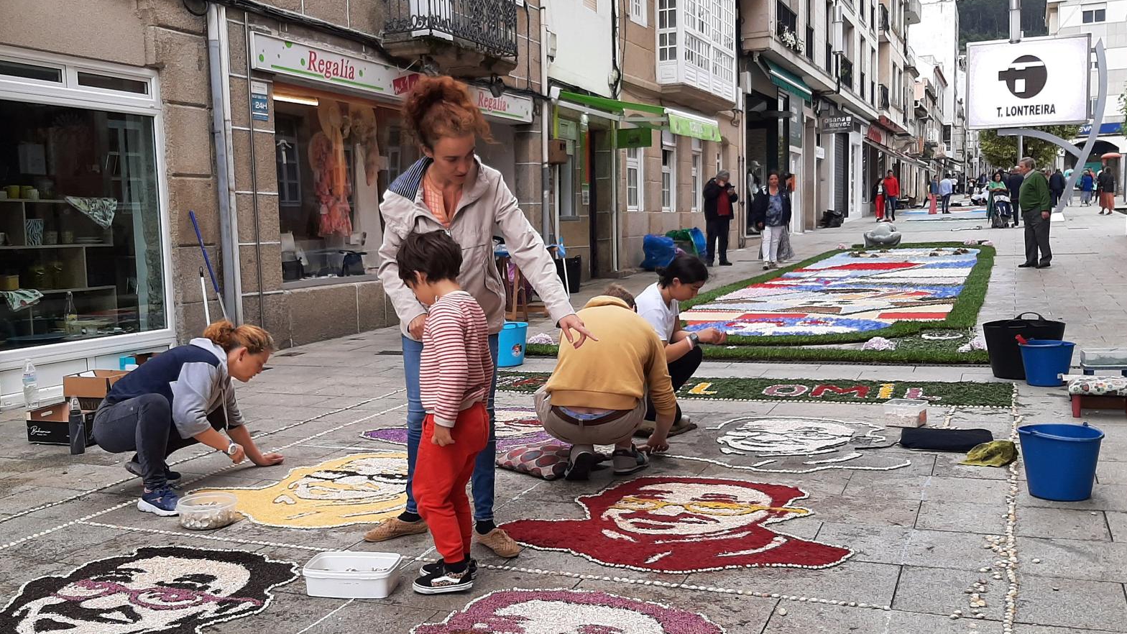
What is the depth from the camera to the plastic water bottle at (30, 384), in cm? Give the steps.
Edges: (27, 360), (32, 408)
True size parallel to the image plane ≈ 38.9 cm
Size in the image = √((32 − 27)² + (408 − 360)²) = 48 px
Focal length ≈ 1100 px
Depth = focal length × true size / size in the image = 1100 × 38.9 / 48 = 891.5 cm
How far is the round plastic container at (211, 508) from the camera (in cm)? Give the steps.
Edges: (178, 511), (236, 508)
True size parallel to the image plane ≈ 28.2 cm
Size in the image = √((236 − 178)² + (511 − 508)²) = 58 px
Depth = focal length × true size / size in the image = 1100 × 28.2 / 58 = 534.8 cm
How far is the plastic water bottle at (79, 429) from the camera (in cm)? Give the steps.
Edges: (78, 399), (78, 454)
True size parallel to the image plane ≈ 35.6 cm
Size in the image = 454 − 399 = 55 px
Depth = focal length × true size / size in the image = 1100 × 35.6 / 55 = 712.0 cm
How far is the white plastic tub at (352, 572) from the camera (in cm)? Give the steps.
Edges: (302, 573), (399, 576)
True size parallel to the image plane ≈ 37.2 cm
Size in the image = √((399 − 302)² + (576 − 573)²) = 97 px
Depth = focal length × true size / size in the image = 1100 × 37.2 / 97 = 421.9 cm
